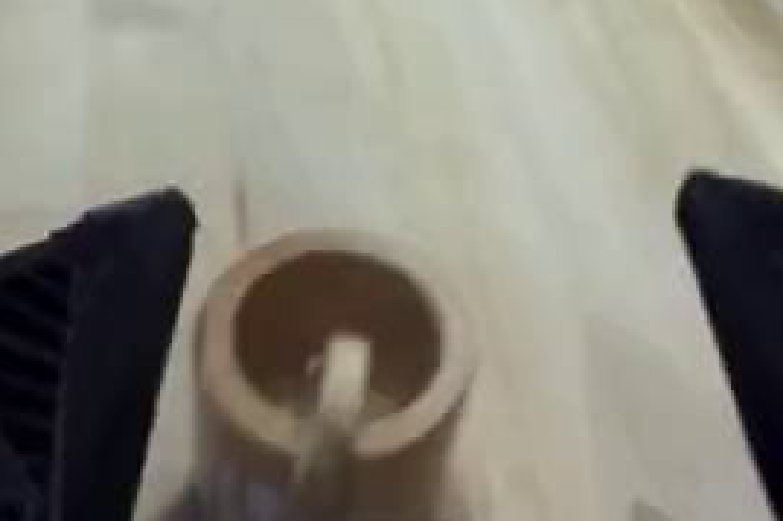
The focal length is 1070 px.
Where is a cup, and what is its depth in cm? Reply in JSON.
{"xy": [374, 359], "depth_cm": 24.8}
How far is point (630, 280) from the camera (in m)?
0.321
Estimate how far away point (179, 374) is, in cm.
27.5
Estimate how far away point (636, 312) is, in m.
0.312
